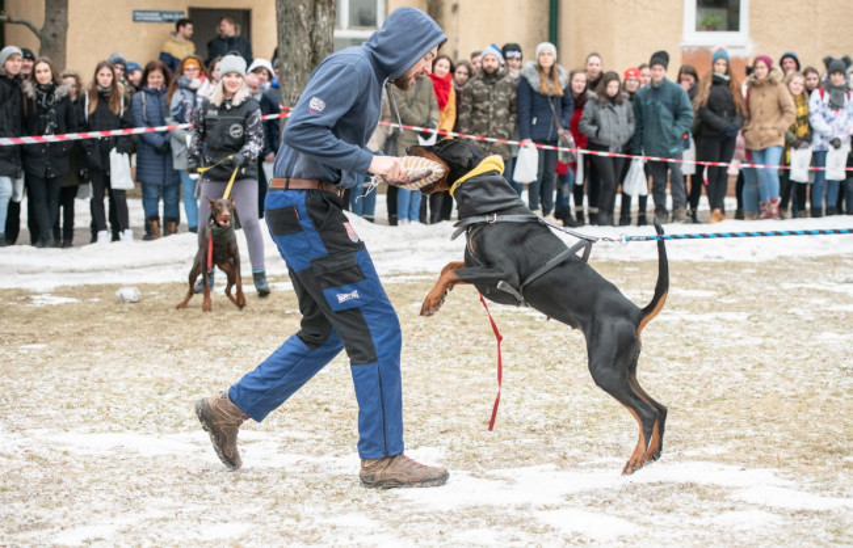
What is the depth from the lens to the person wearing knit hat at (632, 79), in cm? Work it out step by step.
Edges: (632, 67), (632, 94)
True size across the view ≈ 31.8 cm
Size in the image = 94 - 67 = 27 px
Focal length ≈ 1190 px
Depth = focal length · true size / size in the image = 1190 · 31.8 / 27 = 1401.6 cm
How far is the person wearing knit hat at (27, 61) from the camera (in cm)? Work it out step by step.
Edges: (27, 48), (27, 79)
True size across the view ≈ 30.0 cm
Size in the image = 79 - 48 = 31 px
Depth = focal length · true size / size in the image = 1190 · 30.0 / 31 = 1151.6 cm
